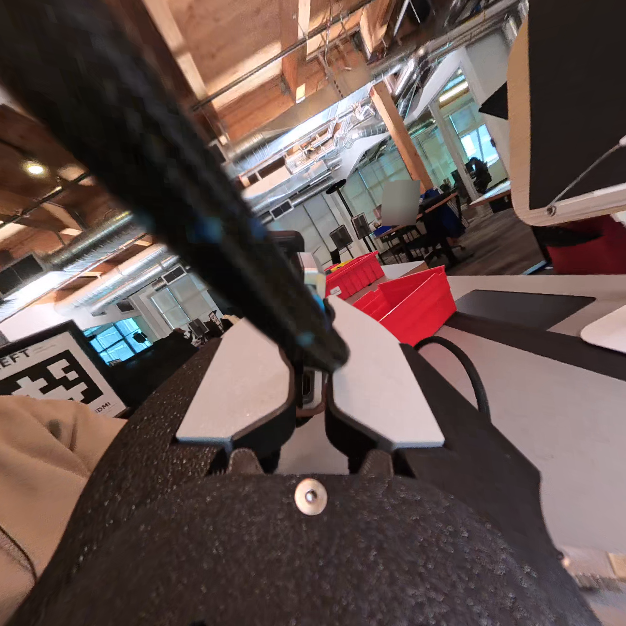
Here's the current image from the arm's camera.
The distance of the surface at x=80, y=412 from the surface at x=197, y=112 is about 4301 millimetres.
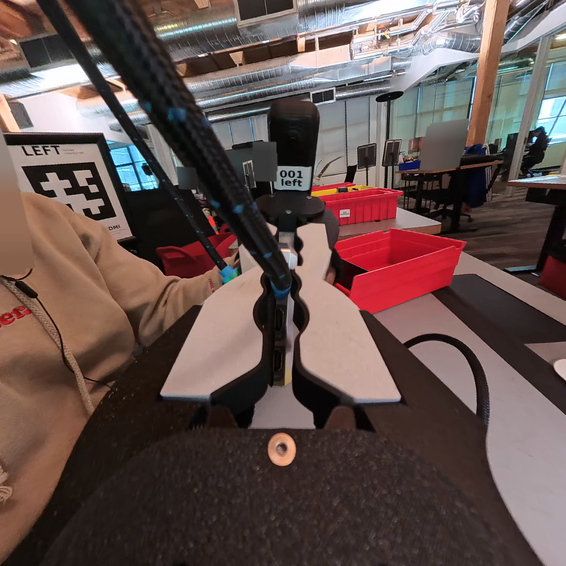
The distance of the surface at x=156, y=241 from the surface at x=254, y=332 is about 1180 millimetres.
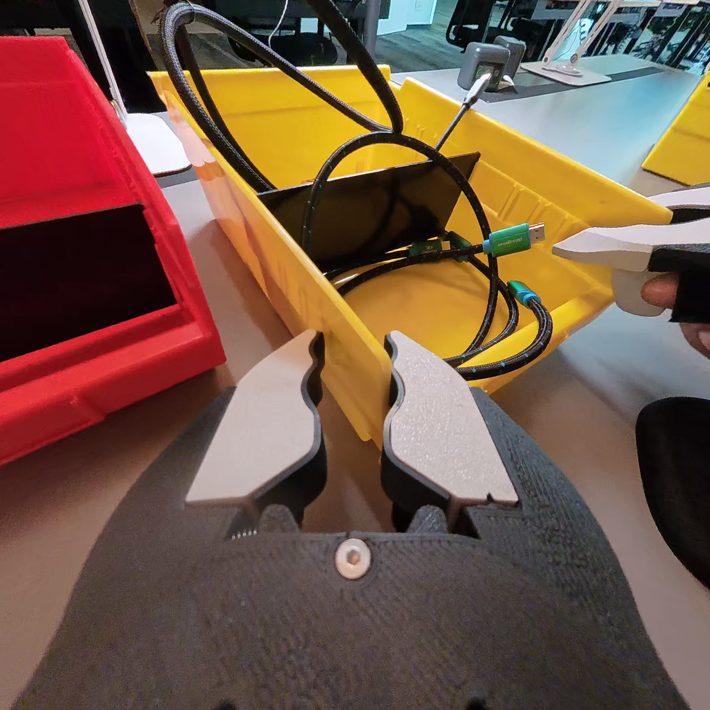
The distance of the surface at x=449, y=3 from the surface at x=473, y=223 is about 6926 millimetres.
